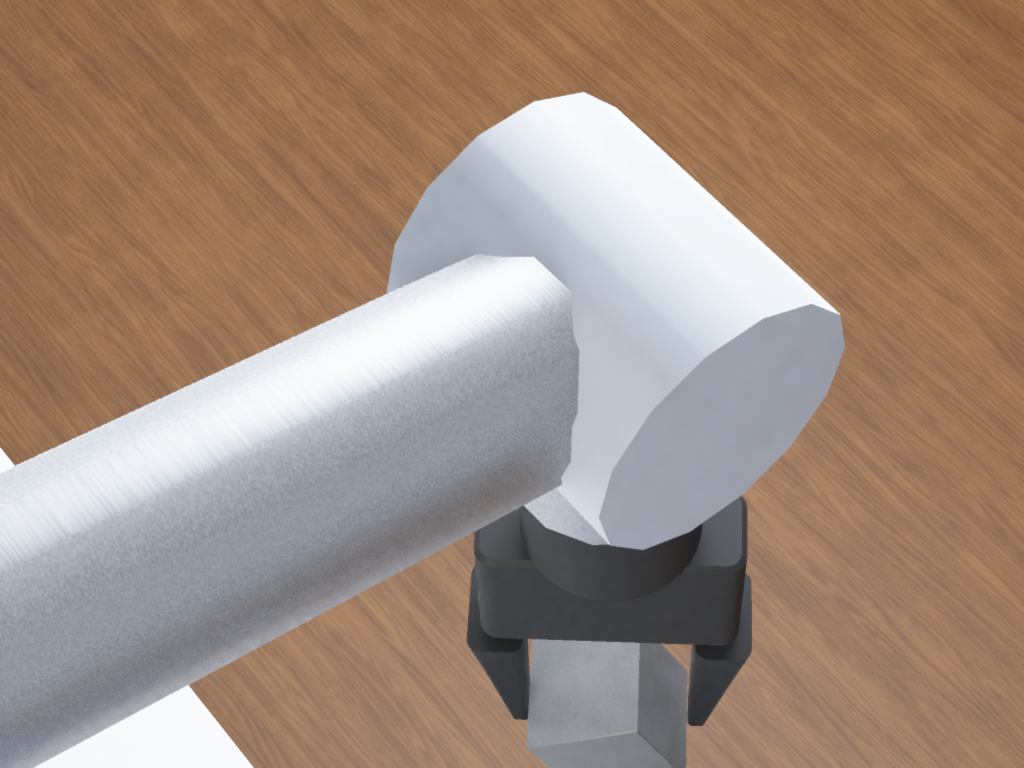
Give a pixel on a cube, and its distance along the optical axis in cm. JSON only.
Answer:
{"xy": [606, 705], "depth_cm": 83.6}

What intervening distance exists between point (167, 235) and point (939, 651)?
87.4cm

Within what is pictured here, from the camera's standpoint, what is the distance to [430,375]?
581mm

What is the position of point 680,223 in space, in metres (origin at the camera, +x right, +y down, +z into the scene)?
(0.045, -0.043, 0.613)

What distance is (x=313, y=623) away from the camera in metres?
2.06

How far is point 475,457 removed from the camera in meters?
0.58

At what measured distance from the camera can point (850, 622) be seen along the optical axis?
6.737 ft

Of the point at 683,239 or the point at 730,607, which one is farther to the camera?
the point at 730,607

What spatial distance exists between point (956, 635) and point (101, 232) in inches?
37.00

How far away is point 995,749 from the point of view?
1980 mm

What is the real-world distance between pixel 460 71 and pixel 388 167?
0.15 meters

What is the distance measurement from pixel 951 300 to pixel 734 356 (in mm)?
1707

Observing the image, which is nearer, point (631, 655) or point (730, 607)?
point (730, 607)

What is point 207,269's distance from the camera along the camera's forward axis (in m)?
2.29

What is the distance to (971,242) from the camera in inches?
90.58

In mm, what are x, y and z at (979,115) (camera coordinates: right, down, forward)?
(491, -282, 2398)

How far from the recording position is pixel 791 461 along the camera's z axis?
2.15m

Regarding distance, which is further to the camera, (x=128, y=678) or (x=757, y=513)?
(x=757, y=513)
